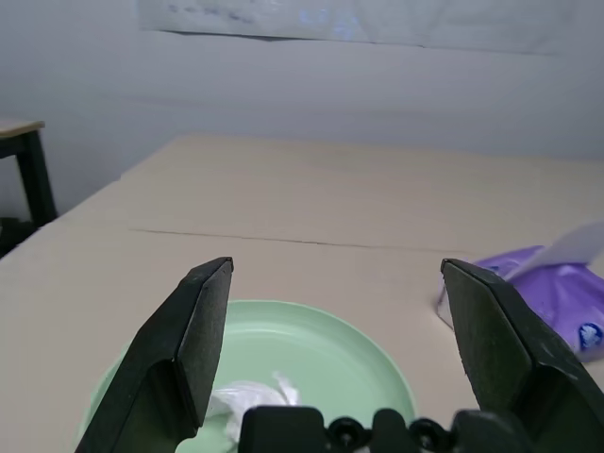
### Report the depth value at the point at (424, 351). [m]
0.31 meters

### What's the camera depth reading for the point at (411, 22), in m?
1.23 meters

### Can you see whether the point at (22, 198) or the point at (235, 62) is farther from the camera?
The point at (22, 198)

